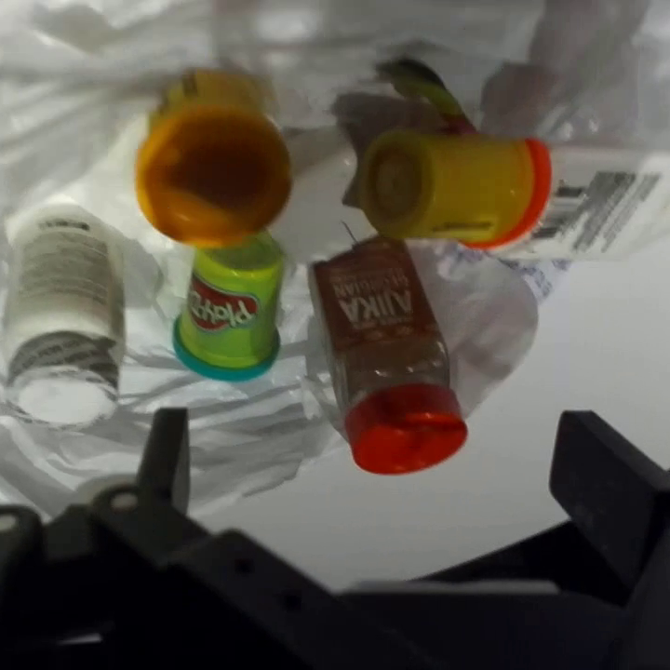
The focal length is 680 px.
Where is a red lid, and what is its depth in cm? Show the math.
Position in the image: (405, 426)
Endpoints: (350, 443), (460, 414)
Size in the image = sqrt((460 - 350)^2 + (443 - 414)^2) = 114 px
Physical size ≈ 4.1 cm
Distance = focal length * physical size / size in the image = 680 * 4.1 / 114 = 24.5 cm
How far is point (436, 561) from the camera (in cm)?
66.2
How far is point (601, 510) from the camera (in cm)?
13.9
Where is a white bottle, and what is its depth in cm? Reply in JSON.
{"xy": [66, 313], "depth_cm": 24.5}
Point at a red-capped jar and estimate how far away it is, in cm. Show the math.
Position in the image: (388, 355)
Endpoints: (356, 245), (417, 470)
Size in the image = sqrt((417 - 356)^2 + (470 - 245)^2) = 233 px
Physical size ≈ 9.5 cm
Distance = focal length * physical size / size in the image = 680 * 9.5 / 233 = 27.7 cm
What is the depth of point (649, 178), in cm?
26.6
